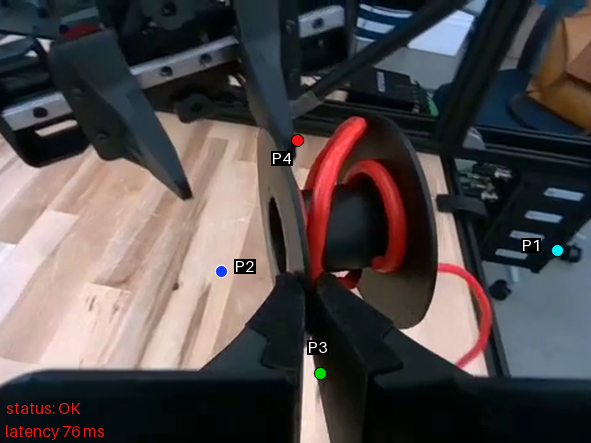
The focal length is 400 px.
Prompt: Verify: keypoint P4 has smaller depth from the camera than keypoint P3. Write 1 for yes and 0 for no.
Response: 0

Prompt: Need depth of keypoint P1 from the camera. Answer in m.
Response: approximately 0.64 m

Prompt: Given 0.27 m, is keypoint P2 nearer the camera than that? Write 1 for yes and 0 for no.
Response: 0

